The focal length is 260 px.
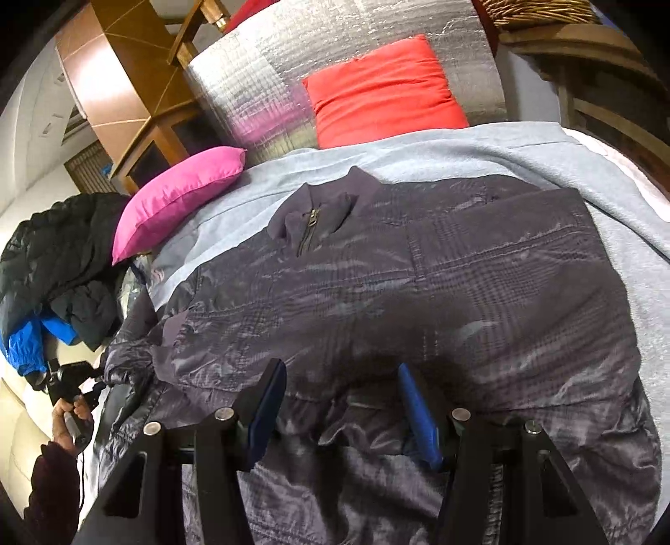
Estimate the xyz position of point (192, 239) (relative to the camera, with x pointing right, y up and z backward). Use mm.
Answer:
(-342, 129, -521)

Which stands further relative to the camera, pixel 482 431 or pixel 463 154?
pixel 463 154

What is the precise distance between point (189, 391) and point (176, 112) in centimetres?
97.5

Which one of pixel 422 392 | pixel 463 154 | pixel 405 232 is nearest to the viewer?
pixel 422 392

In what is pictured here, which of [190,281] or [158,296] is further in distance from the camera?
[158,296]

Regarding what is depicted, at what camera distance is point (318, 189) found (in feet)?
1.22

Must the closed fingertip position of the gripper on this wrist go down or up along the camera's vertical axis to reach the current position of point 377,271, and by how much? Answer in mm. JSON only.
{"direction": "up", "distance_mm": 54}

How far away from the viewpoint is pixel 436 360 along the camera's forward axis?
4.86 inches

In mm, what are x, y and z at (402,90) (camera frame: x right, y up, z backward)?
(156, 507, -473)

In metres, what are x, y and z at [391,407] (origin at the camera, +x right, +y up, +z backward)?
(0.025, -0.055, -0.115)

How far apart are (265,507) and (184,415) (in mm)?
135

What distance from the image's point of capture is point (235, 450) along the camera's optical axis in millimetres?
63

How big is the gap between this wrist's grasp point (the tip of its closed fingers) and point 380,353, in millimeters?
24

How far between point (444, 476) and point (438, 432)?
0.05 metres

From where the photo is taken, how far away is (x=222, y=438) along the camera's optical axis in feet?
0.20

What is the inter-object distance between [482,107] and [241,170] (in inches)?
28.10

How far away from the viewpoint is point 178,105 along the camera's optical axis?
610mm

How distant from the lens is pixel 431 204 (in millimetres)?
221

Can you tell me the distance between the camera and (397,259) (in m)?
0.19

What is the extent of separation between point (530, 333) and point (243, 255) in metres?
0.33

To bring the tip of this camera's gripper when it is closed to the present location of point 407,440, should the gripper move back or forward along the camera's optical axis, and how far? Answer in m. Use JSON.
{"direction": "back", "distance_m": 0.027}

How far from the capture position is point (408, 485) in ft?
0.30

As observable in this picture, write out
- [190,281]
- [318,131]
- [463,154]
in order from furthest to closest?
1. [318,131]
2. [190,281]
3. [463,154]

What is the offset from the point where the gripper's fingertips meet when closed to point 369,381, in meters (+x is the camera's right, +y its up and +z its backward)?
(0.015, -0.009, 0.000)

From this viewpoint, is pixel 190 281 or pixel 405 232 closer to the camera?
pixel 405 232

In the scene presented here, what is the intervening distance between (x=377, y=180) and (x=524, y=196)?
19.0 cm

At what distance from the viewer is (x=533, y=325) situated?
10.7cm
